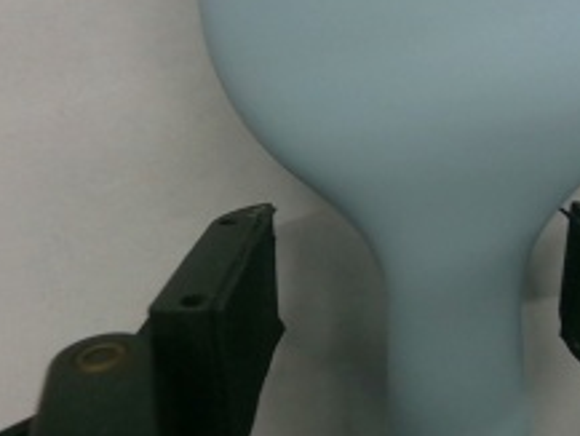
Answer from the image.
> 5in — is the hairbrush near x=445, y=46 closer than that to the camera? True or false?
true
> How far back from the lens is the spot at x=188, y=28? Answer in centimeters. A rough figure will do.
12cm
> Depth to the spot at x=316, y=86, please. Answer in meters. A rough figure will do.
0.07m
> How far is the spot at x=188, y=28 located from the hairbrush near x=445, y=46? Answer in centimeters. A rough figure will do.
6cm
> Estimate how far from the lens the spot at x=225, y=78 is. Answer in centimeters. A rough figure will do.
8cm
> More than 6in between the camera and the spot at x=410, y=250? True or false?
false
